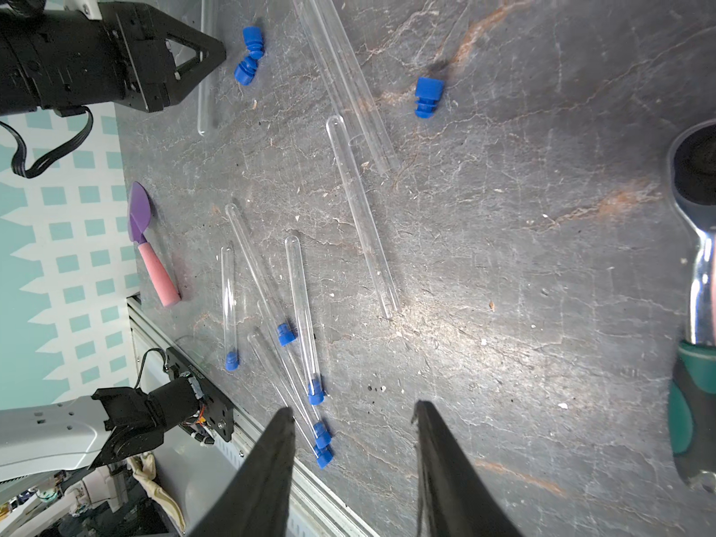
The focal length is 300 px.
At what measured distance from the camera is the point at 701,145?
0.12 m

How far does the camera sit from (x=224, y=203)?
1.171ft

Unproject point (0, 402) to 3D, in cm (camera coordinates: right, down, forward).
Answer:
(-65.9, 23.1, 54.8)

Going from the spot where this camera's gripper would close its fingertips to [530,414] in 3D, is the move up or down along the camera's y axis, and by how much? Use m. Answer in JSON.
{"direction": "down", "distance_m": 0.039}

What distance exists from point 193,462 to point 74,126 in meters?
0.63

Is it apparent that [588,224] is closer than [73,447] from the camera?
Yes

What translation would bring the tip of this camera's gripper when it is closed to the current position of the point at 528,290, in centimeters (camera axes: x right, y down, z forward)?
(10.3, -3.6, 8.6)

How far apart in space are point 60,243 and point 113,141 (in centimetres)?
20.7

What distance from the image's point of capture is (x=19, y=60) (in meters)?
0.19

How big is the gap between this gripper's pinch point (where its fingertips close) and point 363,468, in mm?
251

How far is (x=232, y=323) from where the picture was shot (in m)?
0.40

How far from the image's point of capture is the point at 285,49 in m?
0.25

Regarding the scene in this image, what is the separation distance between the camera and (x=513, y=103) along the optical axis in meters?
0.17

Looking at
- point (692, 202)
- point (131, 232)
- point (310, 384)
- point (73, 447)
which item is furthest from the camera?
point (131, 232)

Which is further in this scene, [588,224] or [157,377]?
[157,377]

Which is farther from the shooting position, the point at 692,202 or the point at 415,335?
the point at 415,335

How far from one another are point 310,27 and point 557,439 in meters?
0.32

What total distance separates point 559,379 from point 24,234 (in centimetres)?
78.6

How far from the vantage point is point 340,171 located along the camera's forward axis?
24.5 centimetres

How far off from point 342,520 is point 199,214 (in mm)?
388

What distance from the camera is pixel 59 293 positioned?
0.57 m

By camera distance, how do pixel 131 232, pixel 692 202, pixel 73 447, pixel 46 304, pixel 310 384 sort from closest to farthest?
pixel 692 202 < pixel 310 384 < pixel 73 447 < pixel 131 232 < pixel 46 304

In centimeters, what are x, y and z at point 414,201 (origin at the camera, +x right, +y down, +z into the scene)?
(4.0, -4.5, 21.3)

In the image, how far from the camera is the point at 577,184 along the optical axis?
0.517 ft

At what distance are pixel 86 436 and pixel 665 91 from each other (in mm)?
571

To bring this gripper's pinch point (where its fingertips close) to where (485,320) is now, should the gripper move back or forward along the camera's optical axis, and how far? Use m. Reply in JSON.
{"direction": "forward", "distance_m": 0.105}

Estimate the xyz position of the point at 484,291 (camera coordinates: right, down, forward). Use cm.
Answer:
(8.3, 1.4, 19.8)
